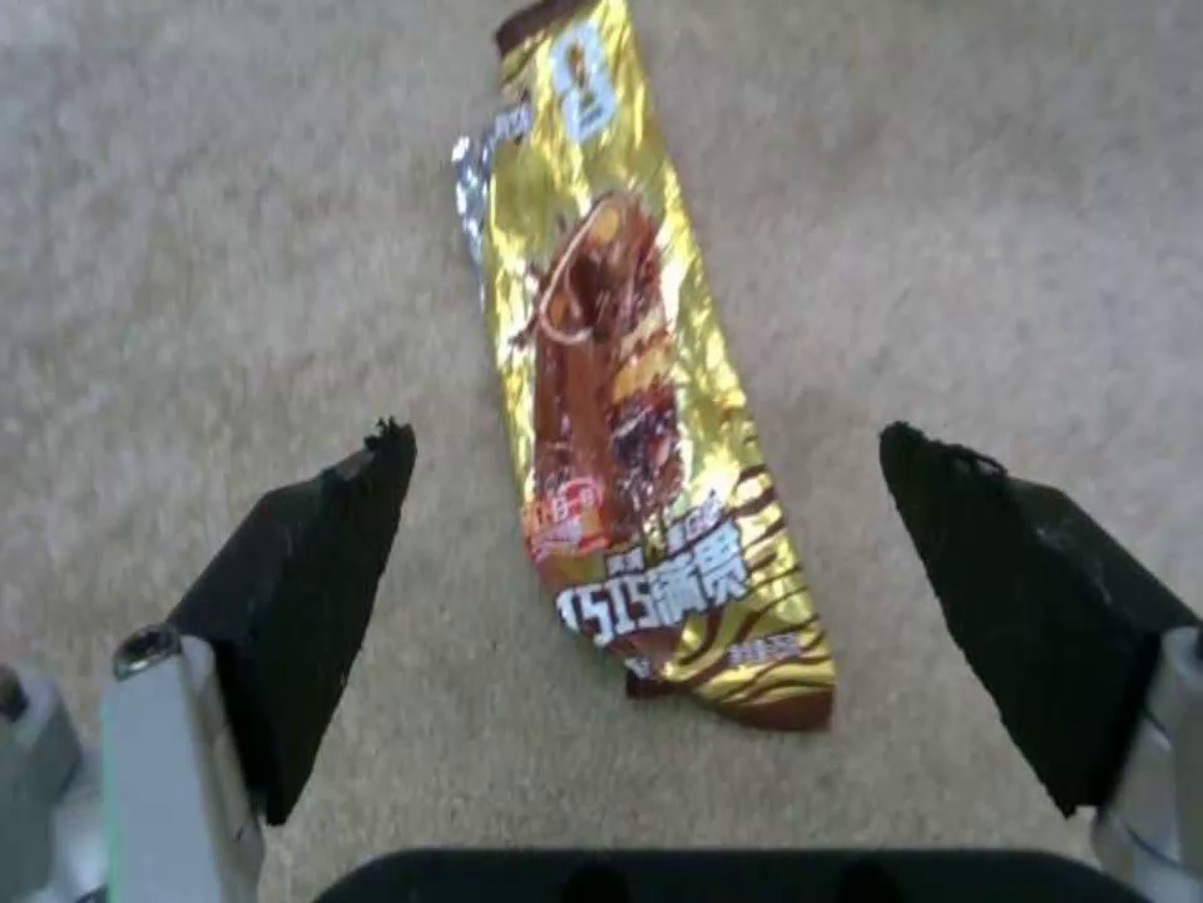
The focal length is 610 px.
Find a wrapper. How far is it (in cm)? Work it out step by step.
Location: (627, 378)
Endpoints: (505, 418), (727, 348)
Apparent size = √((727 − 505)² + (418 − 348)²) = 233 px
Real size ≈ 7.1 cm
Depth = focal length × real size ÷ apparent size = 610 × 7.1 ÷ 233 = 18.6 cm
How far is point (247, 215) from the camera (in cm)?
21.4
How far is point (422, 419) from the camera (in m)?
0.19
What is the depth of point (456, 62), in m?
0.24
